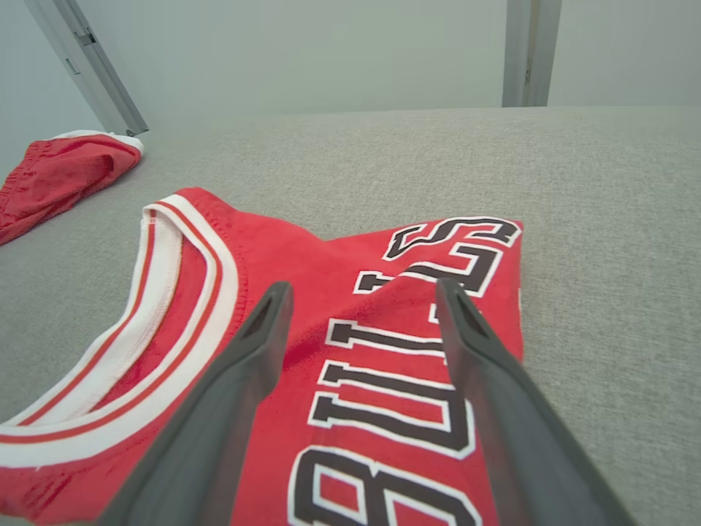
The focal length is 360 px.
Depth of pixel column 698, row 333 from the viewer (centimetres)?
Around 15.3 cm.
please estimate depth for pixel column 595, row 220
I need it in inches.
Around 8.4 in.
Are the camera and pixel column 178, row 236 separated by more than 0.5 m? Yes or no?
No.
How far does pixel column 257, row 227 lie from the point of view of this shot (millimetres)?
Around 222 mm.
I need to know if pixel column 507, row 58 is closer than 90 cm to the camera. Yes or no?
Yes.
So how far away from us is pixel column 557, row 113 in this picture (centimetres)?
Around 33.3 cm.
